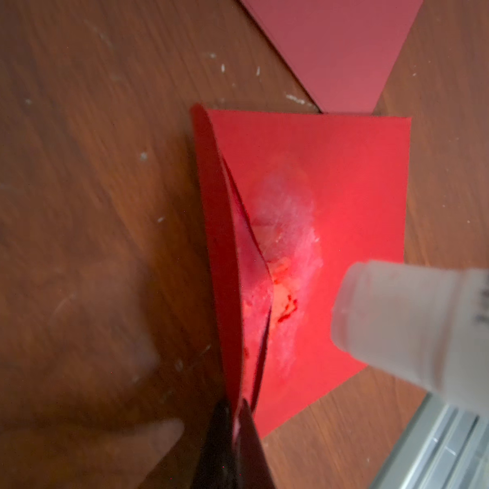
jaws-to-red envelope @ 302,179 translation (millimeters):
right: 26 / up: 63 / forward: 40
